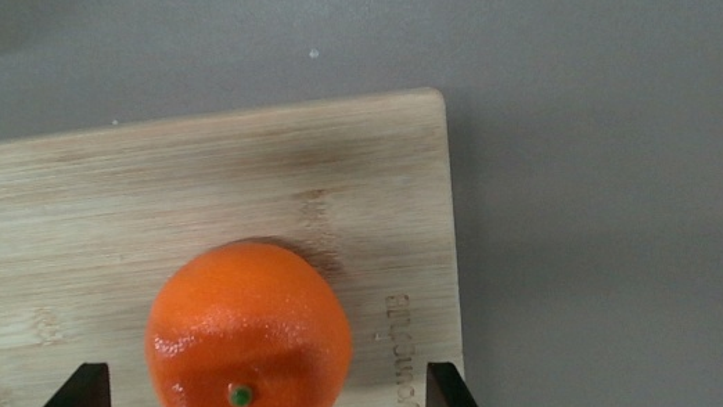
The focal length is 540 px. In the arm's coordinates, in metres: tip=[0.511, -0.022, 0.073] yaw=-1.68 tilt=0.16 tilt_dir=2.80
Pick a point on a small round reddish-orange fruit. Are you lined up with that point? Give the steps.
Small round reddish-orange fruit: at (251, 348)
Going straight down, the gripper lands at: (273, 355)
Error right in the picture ~ -0.007 m
Error up in the picture ~ 0.002 m
Picture right, in the arm's axes = (cos(yaw), sin(yaw)) = (cos(-1.68), sin(-1.68)) = (-0.109, -0.994)
Picture up, in the arm's axes = (-sin(yaw), cos(yaw)) = (0.994, -0.109)
Move = error right * picture right + error up * picture up = -0.007 * (-0.109, -0.994) + 0.002 * (0.994, -0.109) = (0.003, 0.007) m
Goal = tip + move = (0.511, -0.022) + (0.003, 0.007) = (0.514, -0.015) m
Distance to move = sqrt(0.003**2 + 0.007**2) = 0.008 m
Lined up (within 0.02 m)? 0.008 < 0.02, so yes
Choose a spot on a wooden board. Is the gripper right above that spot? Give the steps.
Wooden board: at (273, 182)
Going straight down, the gripper lands at: (273, 355)
Error right in the picture ~ -0.004 m
Error up in the picture ~ 0.042 m
Picture right, in the arm's axes = (cos(yaw), sin(yaw)) = (cos(-1.68), sin(-1.68)) = (-0.109, -0.994)
Picture up, in the arm's axes = (-sin(yaw), cos(yaw)) = (0.994, -0.109)
Move = error right * picture right + error up * picture up = -0.004 * (-0.109, -0.994) + 0.042 * (0.994, -0.109) = (0.042, -0.001) m
Goal = tip + move = (0.511, -0.022) + (0.042, -0.001) = (0.553, -0.023) m
Distance to move = sqrt(0.042**2 + (-0.001)**2) = 0.042 m
Lined up (within 0.02 m)? 0.042 >= 0.02, so no
